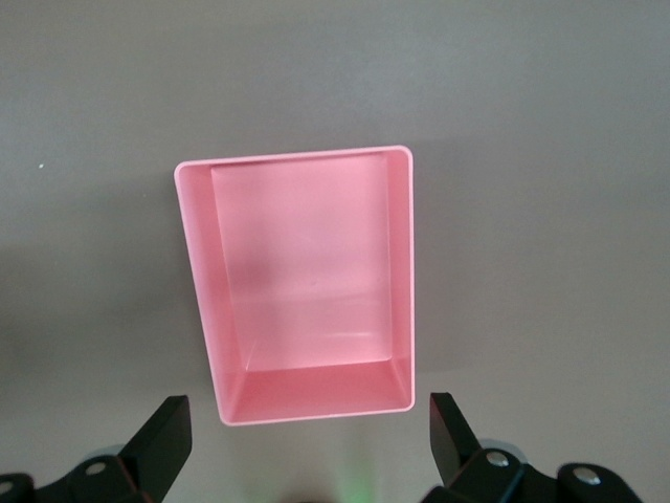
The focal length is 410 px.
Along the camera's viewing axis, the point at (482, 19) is 46.0 centimeters out.
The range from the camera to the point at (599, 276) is 56.5 centimeters.
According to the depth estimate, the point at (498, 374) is 60.7 centimeters from the camera.
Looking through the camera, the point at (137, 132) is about 48.1 centimeters away.
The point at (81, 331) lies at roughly 55.6 centimeters from the camera.
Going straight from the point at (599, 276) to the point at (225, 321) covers 51.9 centimeters.
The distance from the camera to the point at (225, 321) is 52.8 centimeters.
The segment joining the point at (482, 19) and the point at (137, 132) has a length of 42.3 centimeters.
